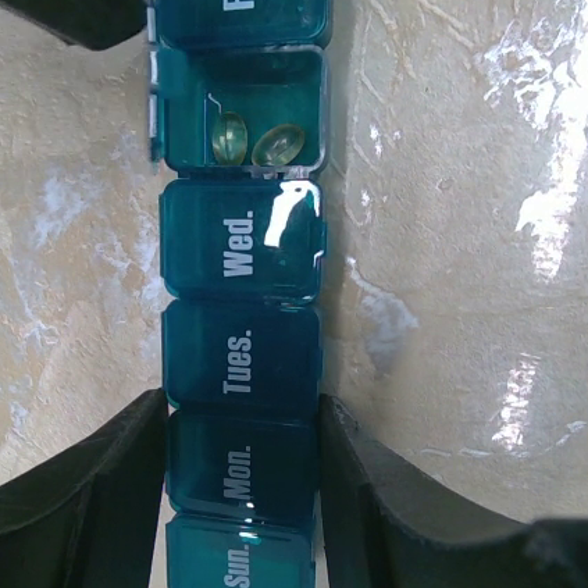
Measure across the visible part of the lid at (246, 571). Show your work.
Real size ≈ 3.9 cm
Edges: (167, 561), (313, 580)
Apparent size = √((313 - 167)² + (580 - 561)²) = 147 px
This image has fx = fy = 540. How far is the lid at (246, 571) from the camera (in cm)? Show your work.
Distance = focal length × real size / apparent size = 540 × 3.9 / 147 = 14.3 cm
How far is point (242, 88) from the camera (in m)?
0.130
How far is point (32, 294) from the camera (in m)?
0.167
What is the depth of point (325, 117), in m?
0.125
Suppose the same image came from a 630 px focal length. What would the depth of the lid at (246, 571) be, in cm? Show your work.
Distance = focal length × real size / apparent size = 630 × 3.9 / 147 = 16.7 cm
